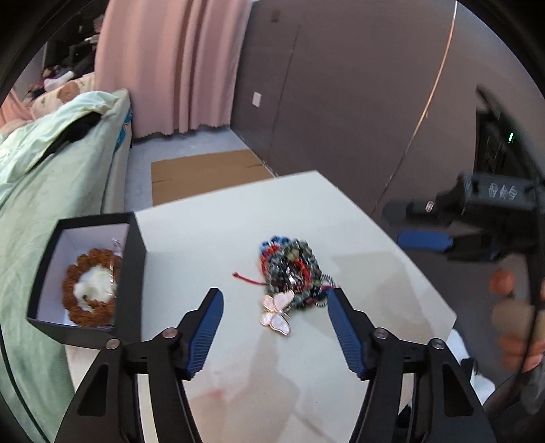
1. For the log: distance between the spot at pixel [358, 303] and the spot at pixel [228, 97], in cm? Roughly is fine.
162 cm
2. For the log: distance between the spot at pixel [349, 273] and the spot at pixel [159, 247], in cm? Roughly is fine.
22 cm
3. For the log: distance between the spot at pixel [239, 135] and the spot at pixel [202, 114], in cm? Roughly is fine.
34 cm
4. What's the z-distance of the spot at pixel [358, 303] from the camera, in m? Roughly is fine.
0.21 m
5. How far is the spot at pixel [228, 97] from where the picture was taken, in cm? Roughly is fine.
130 cm
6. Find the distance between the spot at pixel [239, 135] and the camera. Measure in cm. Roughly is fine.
144 cm
